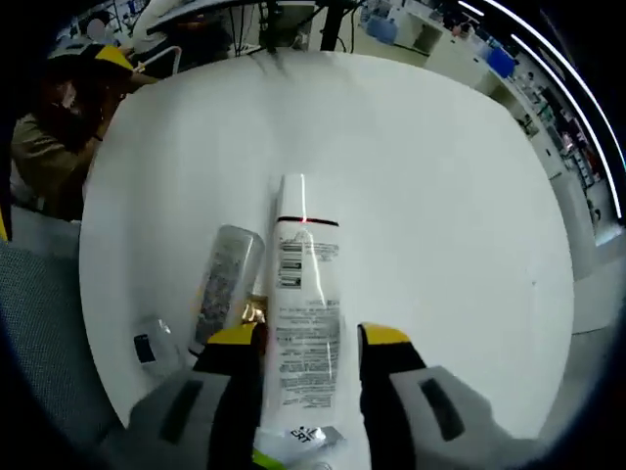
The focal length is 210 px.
Query: Distance of the white table near (440, 196) from the lens? Report lengths in millimeters. A rough figure will do. Say it as you would aloud.
Result: one hundred eighty-three millimetres
Query: I'd like the distance from the camera to the silvery tube near (223, 279). Report lengths in millimeters. A rough figure will do. Say it as you would aloud.
Result: one hundred five millimetres
Query: Can you tell how far the point at (203, 315) is from the camera? Report lengths in millimeters. A rough figure will do. Say it as you would aloud.
Result: ninety-eight millimetres
Query: what is distance of the point at (173, 352) to the camera
Report lengths in millimeters. A rough figure will do. Say it as you would aloud.
Result: one hundred twelve millimetres
